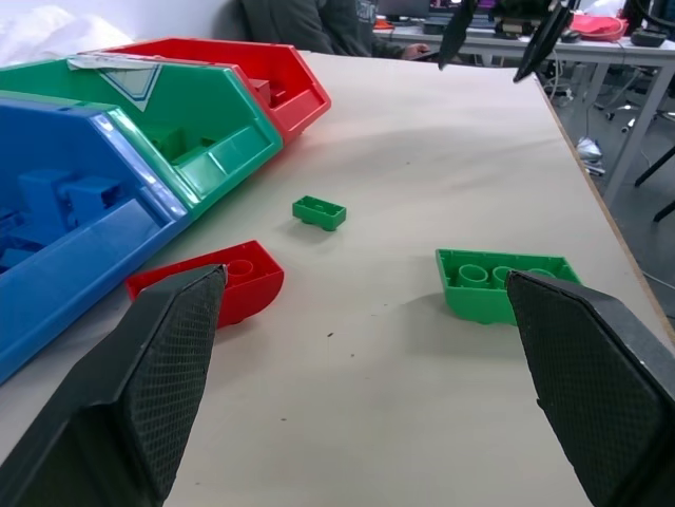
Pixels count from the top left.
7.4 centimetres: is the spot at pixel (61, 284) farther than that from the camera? Yep
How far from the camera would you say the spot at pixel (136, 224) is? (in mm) 188 millimetres
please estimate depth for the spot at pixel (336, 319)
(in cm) 19 centimetres
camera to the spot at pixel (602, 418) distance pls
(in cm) 7 centimetres
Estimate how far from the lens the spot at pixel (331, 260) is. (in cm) 23 centimetres
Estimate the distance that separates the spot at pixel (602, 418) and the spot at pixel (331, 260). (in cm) 18 centimetres
